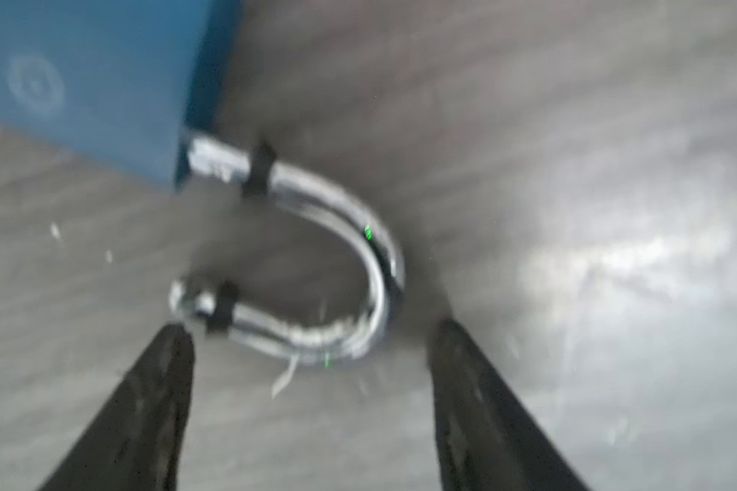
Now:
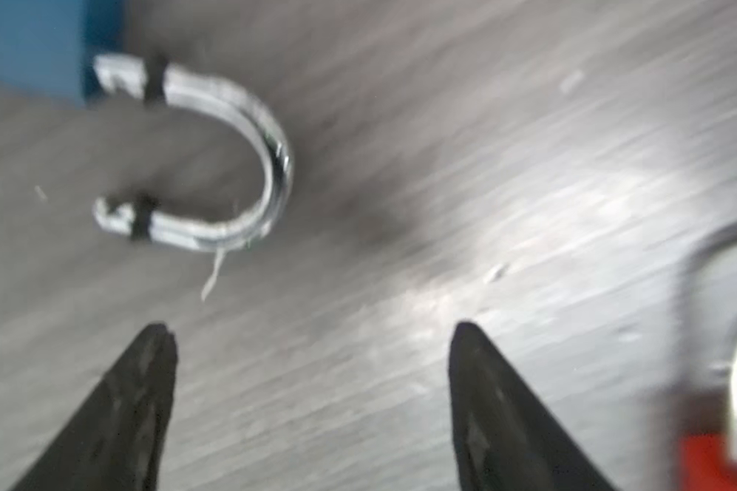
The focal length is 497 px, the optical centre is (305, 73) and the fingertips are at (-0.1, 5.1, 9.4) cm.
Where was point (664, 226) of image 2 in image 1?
out of view
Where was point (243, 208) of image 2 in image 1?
[334, 316]
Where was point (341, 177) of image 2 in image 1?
[453, 296]
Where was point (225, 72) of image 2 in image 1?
[335, 171]
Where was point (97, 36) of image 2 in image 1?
[196, 117]
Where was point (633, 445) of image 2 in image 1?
out of view
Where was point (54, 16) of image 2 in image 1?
[154, 98]
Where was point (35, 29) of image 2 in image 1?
[130, 108]
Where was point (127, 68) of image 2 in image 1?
[227, 158]
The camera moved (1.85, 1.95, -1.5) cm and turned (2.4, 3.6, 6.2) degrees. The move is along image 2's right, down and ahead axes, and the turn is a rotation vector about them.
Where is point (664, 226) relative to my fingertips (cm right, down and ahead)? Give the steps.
In image 1: out of view, so can't triangulate
Depth ≈ 10.5 cm
Right of the camera ≈ 7.6 cm
Down from the camera ≈ 3.0 cm
Offset = (right, down, depth) - fingertips = (7.6, 3.0, 10.5) - (-0.1, 5.1, 9.4) = (7.7, -2.1, 1.1) cm
Between the fingers? no
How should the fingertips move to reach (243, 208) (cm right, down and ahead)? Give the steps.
In image 1: (334, 316)
Lens distortion: small
With the camera's turn undone = (334, 316) rotated by (-2.4, -3.6, -6.2) degrees = (331, 338)
Parallax in y = 338 - 208 = 130 px
Pixels from centre = 338 - 73 = 265 px
Depth = (focal length × move down - pixels from centre × move ahead) / parallax = (497 × 1.95 - 265 × (-1.5)) / 130 = (969.15 - (-397.5)) / 130 = 1366.65 / 130 = 10.5 cm
Right of the camera ≈ -1.3 cm
Down from the camera ≈ 2.7 cm
Offset = (right, down, depth) - fingertips = (-1.3, 2.7, 10.5) - (-0.1, 5.1, 9.4) = (-1.2, -2.4, 1.1) cm
Between the fingers? no
